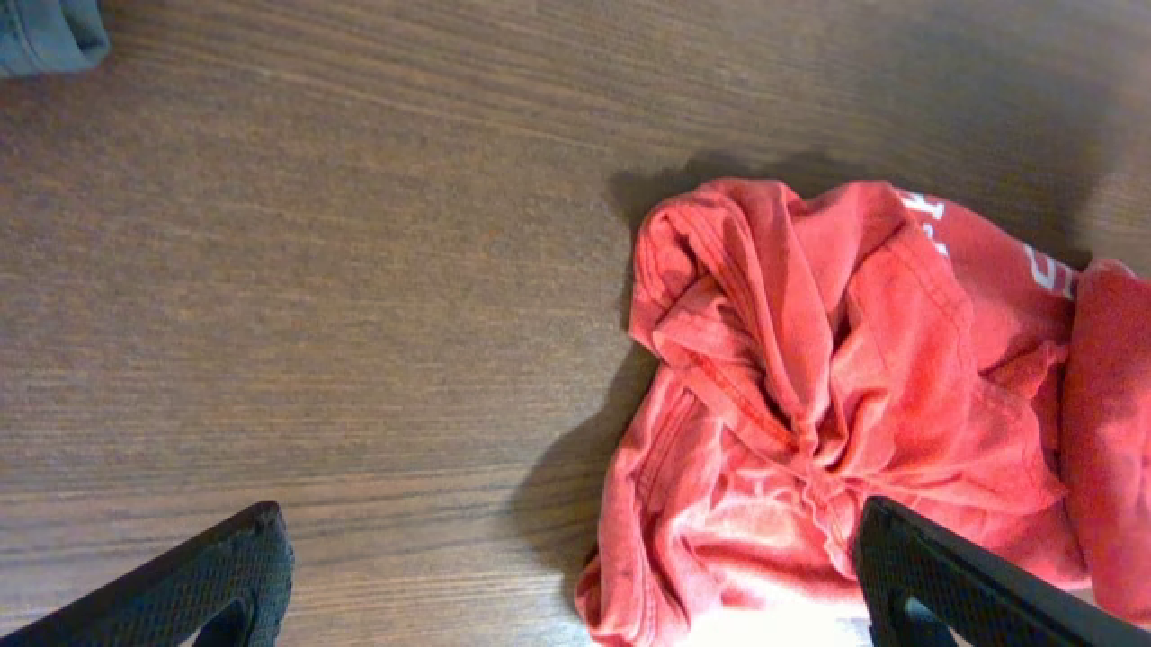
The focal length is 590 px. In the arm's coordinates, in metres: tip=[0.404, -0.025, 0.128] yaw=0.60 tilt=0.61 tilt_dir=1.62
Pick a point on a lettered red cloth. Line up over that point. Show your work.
Lettered red cloth: at (901, 362)
Going straight down, the gripper lands at: (448, 430)
Error right in the picture ≈ 0.215 m
Error up in the picture ≈ 0.027 m
Picture right, in the arm's axes = (cos(yaw), sin(yaw)) = (cos(0.60), sin(0.60)) = (0.825, 0.565)
Picture up, in the arm's axes = (-sin(yaw), cos(yaw)) = (-0.565, 0.825)
Move = error right × picture right + error up × picture up = 0.215 × (0.825, 0.565) + 0.027 × (-0.565, 0.825) = (0.162, 0.144) m
Goal = tip + move = (0.404, -0.025) + (0.162, 0.144) = (0.566, 0.119) m
Length of the move = √(0.162² + 0.144²) = 0.217 m
Lined up already (within 0.02 m)? 0.217 ≥ 0.02, so no
